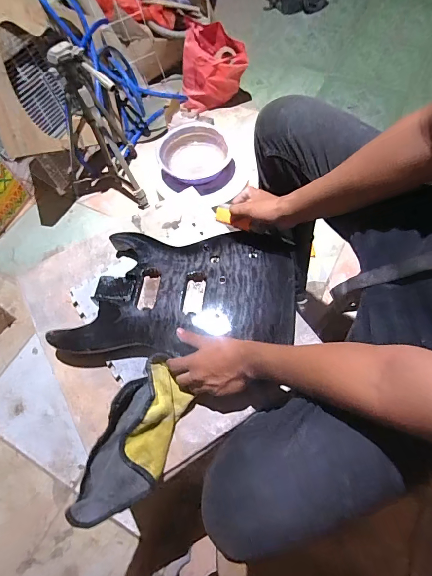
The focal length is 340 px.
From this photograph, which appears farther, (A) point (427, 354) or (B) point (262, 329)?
(B) point (262, 329)

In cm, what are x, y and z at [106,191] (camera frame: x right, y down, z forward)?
(-44.1, -38.9, 137.6)

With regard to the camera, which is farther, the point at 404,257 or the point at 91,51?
the point at 91,51

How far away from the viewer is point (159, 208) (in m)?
0.798

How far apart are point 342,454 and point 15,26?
1.374 metres

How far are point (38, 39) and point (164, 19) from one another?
65.0cm

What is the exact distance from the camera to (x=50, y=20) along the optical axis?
3.577ft

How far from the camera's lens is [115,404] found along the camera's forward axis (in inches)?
21.95

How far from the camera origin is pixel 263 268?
0.638 m

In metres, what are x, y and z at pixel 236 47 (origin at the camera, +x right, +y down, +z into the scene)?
(0.083, -0.979, 1.388)

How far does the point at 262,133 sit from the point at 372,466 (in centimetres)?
53.4

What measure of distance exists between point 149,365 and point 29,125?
35.64 inches

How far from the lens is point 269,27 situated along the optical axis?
73.47 inches

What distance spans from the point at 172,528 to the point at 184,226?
0.701 m

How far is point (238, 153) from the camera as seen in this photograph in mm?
1464

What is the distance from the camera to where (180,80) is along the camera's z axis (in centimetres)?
167.3

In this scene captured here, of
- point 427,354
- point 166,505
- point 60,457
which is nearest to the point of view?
point 427,354

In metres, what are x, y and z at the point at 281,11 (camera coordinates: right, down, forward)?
(0.364, -1.531, 1.884)

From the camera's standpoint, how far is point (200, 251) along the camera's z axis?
0.664 m

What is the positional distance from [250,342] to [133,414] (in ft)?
0.787

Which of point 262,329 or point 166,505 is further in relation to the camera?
point 166,505

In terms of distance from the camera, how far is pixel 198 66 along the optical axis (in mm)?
1378

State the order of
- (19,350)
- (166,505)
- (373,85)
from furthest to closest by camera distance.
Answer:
(373,85), (19,350), (166,505)
